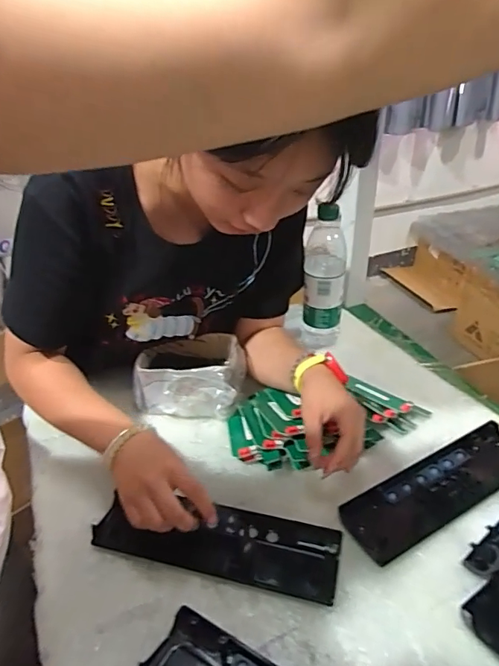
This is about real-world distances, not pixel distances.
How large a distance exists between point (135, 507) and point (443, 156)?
2.495m

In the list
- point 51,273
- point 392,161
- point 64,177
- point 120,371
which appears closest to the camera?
point 64,177

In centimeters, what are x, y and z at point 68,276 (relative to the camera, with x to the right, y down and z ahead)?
(-22.0, -6.9, 57.6)

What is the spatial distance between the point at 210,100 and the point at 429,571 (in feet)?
1.494

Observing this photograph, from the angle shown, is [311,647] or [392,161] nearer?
[311,647]

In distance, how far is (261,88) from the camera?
0.671ft

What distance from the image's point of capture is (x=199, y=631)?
40.6 centimetres

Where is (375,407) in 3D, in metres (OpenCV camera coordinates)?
(0.165, 0.098, 0.620)

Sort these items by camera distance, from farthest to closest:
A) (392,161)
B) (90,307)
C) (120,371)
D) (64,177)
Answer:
(392,161), (120,371), (90,307), (64,177)

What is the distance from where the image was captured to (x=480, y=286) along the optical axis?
6.349 ft

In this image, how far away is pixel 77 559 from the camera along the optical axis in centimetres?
48.2

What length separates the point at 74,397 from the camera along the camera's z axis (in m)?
0.526

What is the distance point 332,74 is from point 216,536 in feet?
1.427

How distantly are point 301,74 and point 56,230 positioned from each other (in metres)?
0.374

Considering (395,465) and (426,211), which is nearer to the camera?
(395,465)

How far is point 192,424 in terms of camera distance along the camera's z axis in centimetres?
63.7

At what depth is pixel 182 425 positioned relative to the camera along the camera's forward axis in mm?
637

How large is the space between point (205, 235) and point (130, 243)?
8.9 centimetres

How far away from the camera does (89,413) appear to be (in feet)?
1.681

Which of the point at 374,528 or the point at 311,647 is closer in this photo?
the point at 311,647

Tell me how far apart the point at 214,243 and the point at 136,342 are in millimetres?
164

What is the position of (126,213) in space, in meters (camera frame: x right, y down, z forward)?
(-0.141, -0.137, 0.545)

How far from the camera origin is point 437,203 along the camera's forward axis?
266.7cm
